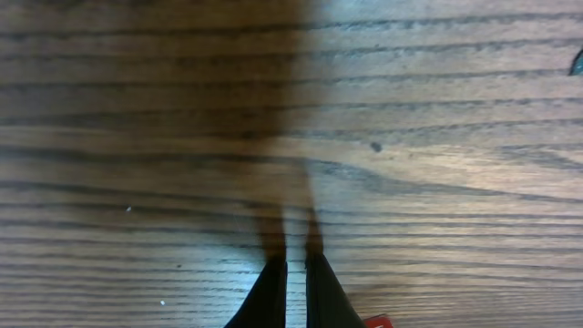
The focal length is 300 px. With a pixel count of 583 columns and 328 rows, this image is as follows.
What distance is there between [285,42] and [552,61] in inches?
2.67

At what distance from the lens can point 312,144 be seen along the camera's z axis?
78mm

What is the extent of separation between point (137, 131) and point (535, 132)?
0.107m

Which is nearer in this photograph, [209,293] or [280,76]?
[280,76]

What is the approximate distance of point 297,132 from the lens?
76mm

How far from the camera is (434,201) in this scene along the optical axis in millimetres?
90

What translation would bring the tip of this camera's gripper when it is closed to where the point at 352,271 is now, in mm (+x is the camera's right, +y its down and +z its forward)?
(21, 3, 5)

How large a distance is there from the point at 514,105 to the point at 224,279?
99 mm

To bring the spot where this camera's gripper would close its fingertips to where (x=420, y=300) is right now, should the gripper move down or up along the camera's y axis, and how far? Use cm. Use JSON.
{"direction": "down", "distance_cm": 1.8}

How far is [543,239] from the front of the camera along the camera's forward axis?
0.103 metres

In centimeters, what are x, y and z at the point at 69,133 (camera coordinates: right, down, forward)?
(-5.3, -0.7, 7.0)

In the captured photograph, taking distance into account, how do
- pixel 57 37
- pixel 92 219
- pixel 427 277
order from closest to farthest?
pixel 57 37
pixel 92 219
pixel 427 277

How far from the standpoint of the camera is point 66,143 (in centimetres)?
7.1

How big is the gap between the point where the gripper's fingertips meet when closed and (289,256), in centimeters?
0.5

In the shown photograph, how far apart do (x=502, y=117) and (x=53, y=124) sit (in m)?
0.114

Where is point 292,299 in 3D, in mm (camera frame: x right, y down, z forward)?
(0, 47, 104)

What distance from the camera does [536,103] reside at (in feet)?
0.259

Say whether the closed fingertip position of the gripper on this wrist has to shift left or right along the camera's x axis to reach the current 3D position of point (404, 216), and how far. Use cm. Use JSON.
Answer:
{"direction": "right", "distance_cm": 3.6}

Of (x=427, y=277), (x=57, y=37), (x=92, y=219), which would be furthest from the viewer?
(x=427, y=277)

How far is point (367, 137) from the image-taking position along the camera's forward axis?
7.8cm

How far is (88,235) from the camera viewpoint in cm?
8.3

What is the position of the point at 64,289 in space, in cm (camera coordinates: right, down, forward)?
(-7.1, 3.9, 9.1)

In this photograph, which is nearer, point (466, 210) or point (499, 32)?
point (499, 32)

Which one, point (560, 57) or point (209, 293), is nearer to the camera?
point (560, 57)

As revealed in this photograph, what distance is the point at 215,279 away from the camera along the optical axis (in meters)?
0.096

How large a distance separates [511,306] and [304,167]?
0.360 feet

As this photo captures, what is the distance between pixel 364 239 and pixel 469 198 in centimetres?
3.5
